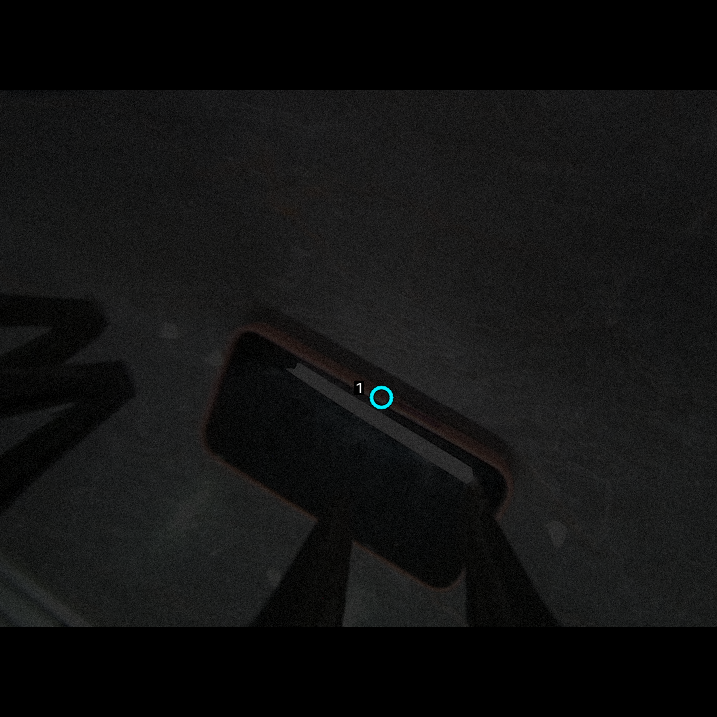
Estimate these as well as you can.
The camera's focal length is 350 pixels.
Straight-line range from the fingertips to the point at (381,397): 7.2 cm.
